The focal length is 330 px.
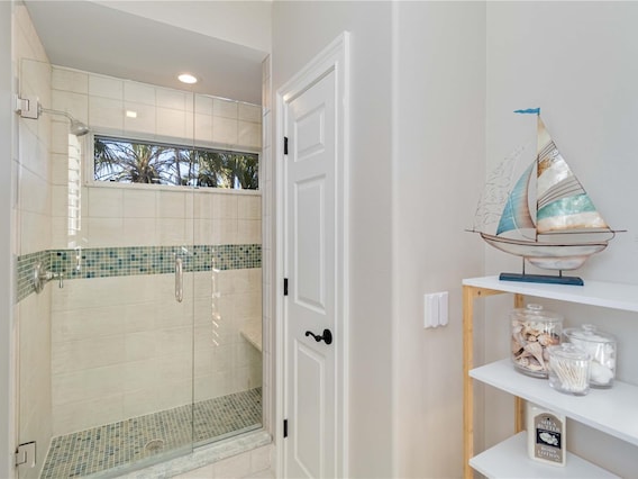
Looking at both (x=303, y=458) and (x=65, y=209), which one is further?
(x=65, y=209)

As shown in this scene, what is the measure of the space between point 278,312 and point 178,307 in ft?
3.75

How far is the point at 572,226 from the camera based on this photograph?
104cm

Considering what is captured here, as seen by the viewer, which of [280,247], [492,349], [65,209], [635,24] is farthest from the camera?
[65,209]

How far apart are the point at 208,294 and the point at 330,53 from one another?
200cm

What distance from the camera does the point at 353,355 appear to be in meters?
1.36

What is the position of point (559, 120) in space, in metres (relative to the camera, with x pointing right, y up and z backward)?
(0.87, 0.43, -1.22)

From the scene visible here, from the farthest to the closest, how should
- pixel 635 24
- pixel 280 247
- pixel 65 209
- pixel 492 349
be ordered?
1. pixel 65 209
2. pixel 280 247
3. pixel 492 349
4. pixel 635 24

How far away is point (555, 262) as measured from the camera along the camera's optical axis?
1045 mm

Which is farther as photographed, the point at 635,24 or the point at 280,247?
the point at 280,247

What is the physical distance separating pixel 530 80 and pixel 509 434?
1.42m

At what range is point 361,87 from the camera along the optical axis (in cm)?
131

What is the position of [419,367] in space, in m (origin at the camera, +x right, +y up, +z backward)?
(0.37, -0.47, -1.24)

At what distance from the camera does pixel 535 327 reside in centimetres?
110

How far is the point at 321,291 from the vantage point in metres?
1.56

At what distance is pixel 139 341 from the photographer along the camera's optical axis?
8.46 ft

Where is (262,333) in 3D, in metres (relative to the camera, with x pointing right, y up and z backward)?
(-0.38, -0.63, -2.25)

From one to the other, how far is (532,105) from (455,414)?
1266 millimetres

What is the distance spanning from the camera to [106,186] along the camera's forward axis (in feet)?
7.94

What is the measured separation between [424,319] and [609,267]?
614 mm

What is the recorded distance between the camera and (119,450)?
83.8 inches

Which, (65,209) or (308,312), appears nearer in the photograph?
(308,312)

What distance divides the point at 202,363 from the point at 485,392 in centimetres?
209
